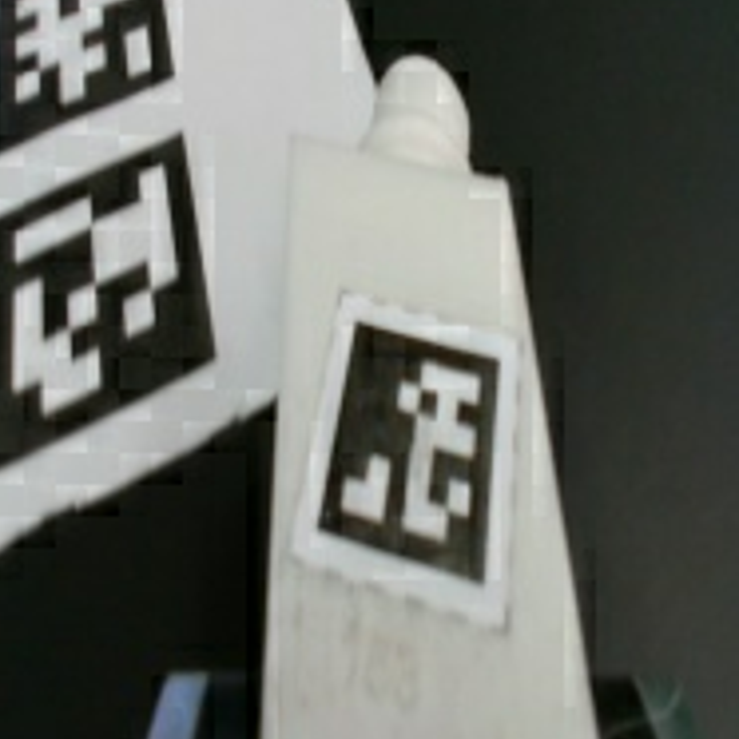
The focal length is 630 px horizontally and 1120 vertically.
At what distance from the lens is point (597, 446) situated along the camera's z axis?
4.72 inches

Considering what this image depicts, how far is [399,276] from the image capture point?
82mm

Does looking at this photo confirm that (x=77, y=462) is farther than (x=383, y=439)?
Yes

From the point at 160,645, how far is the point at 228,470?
0.073ft

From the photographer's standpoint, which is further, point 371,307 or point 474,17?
point 474,17

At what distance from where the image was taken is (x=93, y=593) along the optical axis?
4.53 inches

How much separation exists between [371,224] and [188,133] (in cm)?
9.3

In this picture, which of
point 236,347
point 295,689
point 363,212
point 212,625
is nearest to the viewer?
point 295,689

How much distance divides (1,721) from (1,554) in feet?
0.064

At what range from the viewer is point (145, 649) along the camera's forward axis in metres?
0.110

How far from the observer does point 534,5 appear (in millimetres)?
175

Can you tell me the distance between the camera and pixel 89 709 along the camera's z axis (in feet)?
0.351

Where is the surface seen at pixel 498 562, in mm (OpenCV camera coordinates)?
(14, 12, 67)

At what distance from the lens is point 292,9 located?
0.181 m

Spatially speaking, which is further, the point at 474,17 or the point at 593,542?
the point at 474,17

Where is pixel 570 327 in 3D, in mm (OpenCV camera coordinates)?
(42, -5, 131)

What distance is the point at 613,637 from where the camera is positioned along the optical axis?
0.105 metres

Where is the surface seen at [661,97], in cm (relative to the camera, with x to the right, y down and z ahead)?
(7.3, -3.8, 15.7)

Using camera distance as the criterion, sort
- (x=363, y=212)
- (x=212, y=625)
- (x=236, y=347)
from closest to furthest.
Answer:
1. (x=363, y=212)
2. (x=212, y=625)
3. (x=236, y=347)

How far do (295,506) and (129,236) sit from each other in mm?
98

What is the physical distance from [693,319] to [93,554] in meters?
0.122

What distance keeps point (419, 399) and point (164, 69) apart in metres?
0.127

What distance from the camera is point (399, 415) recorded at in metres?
0.074
